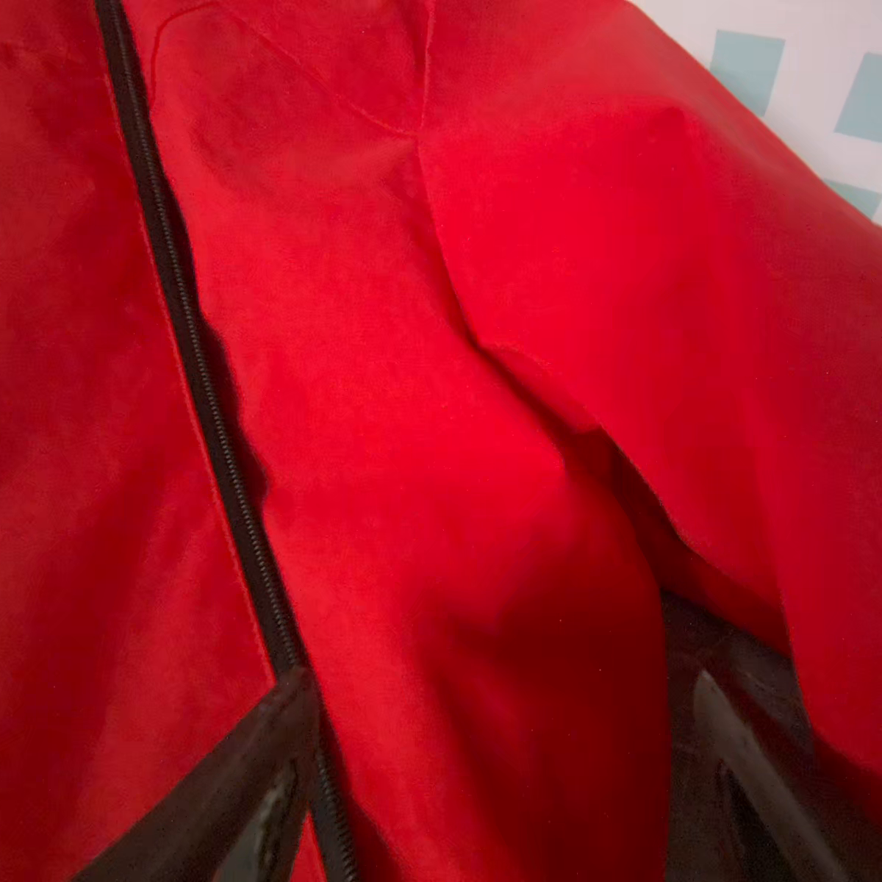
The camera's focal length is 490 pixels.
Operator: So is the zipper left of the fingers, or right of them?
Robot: left
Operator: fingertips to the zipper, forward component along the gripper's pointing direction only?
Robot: approximately 128 mm
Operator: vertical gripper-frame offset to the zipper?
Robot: up 115 mm
